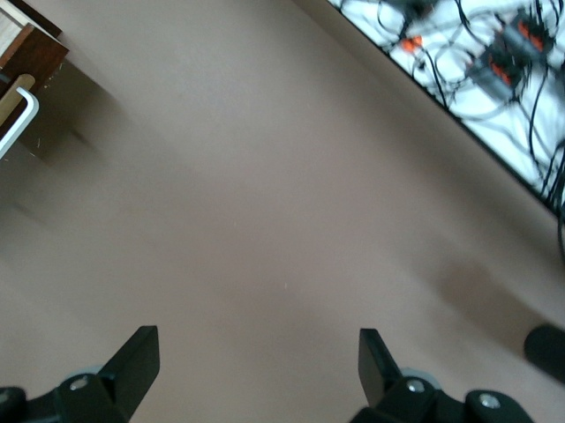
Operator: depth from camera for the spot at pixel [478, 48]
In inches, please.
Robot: 24.0 in
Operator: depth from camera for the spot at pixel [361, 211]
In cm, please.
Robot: 64.0 cm
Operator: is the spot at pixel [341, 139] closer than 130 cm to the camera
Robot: yes
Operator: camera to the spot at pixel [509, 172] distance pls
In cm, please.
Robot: 63.7 cm
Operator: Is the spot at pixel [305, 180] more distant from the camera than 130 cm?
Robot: no
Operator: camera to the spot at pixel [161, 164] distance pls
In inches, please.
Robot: 24.6 in
